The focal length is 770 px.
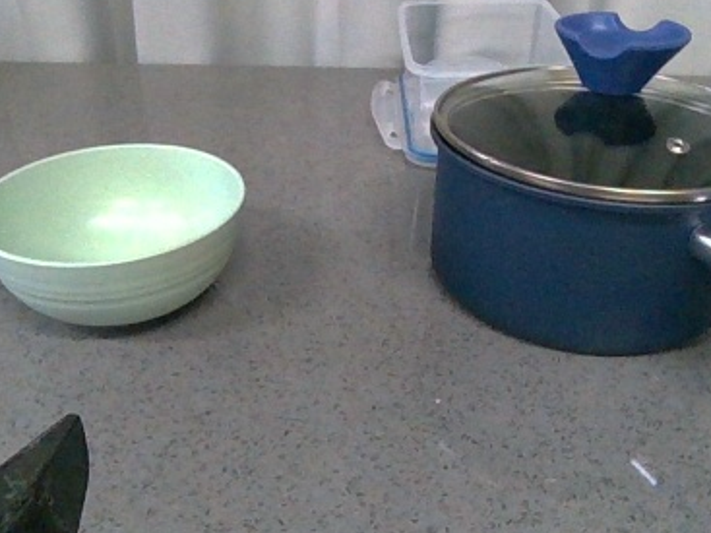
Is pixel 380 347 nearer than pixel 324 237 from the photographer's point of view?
Yes

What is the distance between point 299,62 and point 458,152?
1.499ft

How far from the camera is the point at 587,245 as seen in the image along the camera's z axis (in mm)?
339

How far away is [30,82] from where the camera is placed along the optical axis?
719 millimetres

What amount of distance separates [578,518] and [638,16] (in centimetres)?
59.0

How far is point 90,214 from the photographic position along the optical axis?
435 millimetres

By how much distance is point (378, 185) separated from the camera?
0.535 m

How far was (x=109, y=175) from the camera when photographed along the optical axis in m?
0.439

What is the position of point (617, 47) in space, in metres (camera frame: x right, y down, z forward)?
(0.119, -0.100, 0.354)

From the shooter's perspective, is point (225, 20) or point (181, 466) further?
point (225, 20)

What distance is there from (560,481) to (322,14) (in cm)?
57.0

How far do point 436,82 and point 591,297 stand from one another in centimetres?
22.9

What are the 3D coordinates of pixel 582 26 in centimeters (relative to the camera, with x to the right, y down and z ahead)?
(11.0, -11.7, 37.8)

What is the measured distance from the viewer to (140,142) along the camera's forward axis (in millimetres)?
601

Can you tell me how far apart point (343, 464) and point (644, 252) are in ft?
0.516

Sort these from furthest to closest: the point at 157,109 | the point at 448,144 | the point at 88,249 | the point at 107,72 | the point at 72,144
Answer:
the point at 107,72 → the point at 157,109 → the point at 72,144 → the point at 88,249 → the point at 448,144

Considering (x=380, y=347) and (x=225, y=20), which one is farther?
(x=225, y=20)

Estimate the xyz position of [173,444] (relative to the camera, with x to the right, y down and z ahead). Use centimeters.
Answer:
(-7.6, 7.4, 31.8)

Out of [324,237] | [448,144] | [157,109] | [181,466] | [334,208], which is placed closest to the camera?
[181,466]

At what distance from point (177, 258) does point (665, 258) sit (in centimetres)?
21.6

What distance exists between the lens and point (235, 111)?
2.155 feet

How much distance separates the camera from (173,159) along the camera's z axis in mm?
441

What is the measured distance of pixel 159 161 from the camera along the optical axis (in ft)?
1.452
